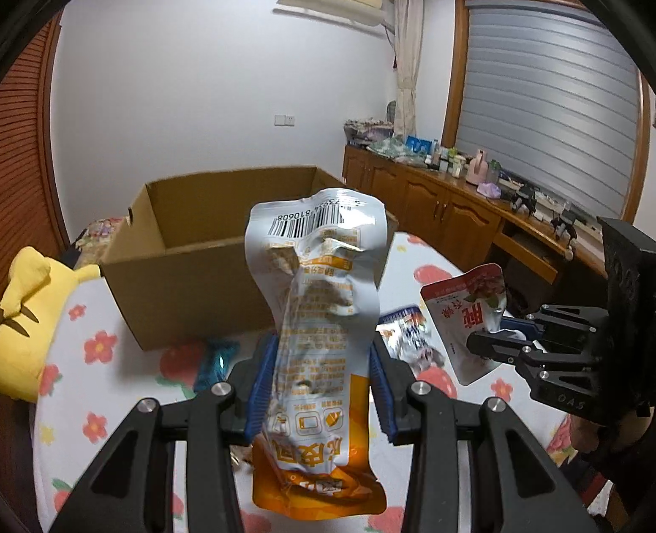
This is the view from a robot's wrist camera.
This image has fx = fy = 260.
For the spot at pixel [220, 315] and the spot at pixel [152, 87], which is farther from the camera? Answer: the spot at pixel [152, 87]
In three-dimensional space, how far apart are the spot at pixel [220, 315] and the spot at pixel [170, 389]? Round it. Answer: about 10 cm
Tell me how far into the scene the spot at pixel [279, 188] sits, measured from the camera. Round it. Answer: about 44 cm
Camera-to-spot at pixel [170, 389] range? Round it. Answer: about 20 cm
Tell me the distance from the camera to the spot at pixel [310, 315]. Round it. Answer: about 10 cm
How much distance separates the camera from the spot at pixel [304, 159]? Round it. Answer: about 211 cm
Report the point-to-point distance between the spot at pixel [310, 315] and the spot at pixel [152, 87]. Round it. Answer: about 208 cm
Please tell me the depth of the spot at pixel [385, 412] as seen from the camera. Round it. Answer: about 7 cm
